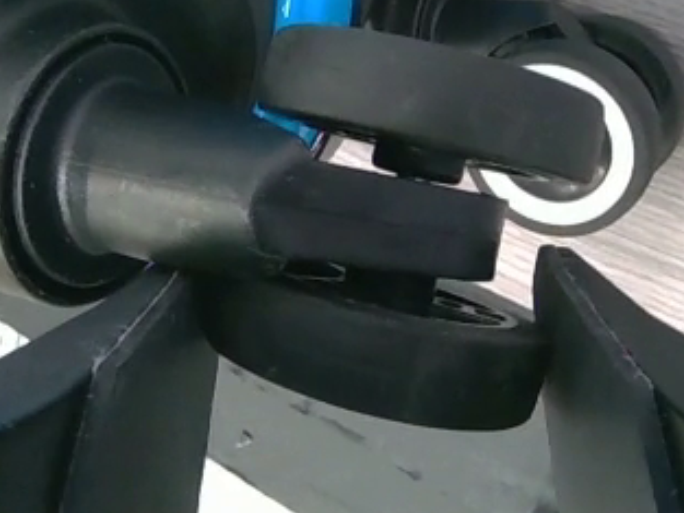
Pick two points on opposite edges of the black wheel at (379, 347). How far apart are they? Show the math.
Actual size ≈ 4.0 cm
Edge pixels: (207, 329), (545, 366)
Size in pixels = √((545 - 207)² + (366 - 329)²) = 340 px
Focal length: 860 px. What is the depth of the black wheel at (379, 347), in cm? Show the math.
Distance from the camera = focal length · actual size / size in pixels = 860 · 4.0 / 340 = 10.1 cm
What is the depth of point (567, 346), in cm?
9.7
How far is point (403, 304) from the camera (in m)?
0.122
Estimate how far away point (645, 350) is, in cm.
9.3
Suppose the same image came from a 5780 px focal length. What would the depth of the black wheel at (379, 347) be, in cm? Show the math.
Distance from the camera = focal length · actual size / size in pixels = 5780 · 4.0 / 340 = 68.0 cm
